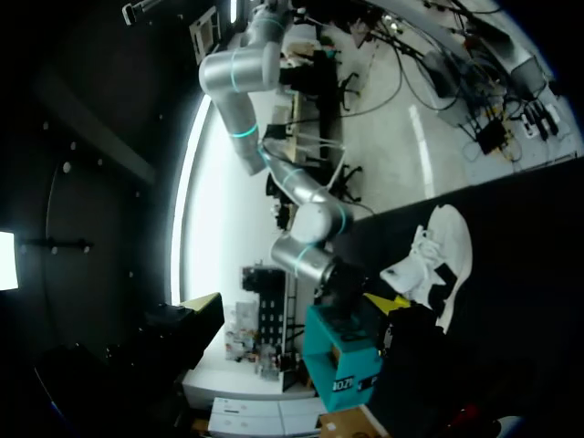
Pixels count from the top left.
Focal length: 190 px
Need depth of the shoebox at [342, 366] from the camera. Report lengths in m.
0.410
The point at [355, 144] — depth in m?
2.319
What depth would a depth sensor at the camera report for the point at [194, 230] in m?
3.015
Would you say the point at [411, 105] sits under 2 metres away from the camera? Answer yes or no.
yes
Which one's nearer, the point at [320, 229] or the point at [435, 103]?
point at [320, 229]
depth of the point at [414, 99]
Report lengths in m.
1.140
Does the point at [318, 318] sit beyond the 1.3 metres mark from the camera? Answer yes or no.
no
